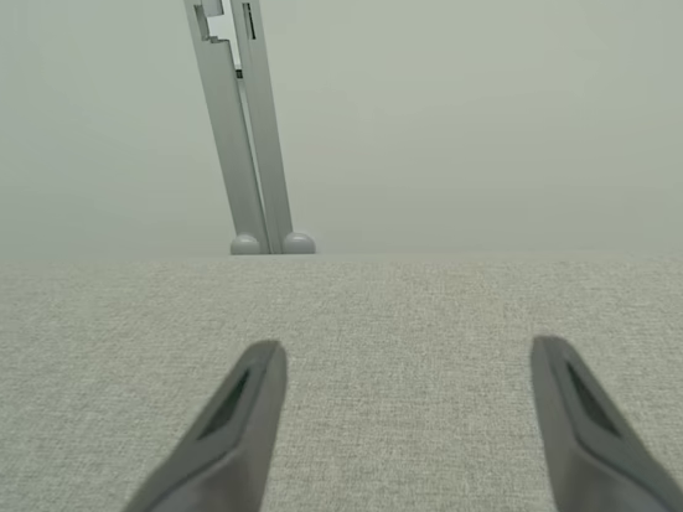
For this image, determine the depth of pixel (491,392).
27.3 cm.
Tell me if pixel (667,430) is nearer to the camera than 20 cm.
No.
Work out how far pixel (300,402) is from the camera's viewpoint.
27.9 cm.
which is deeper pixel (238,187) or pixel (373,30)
Pixel (238,187).
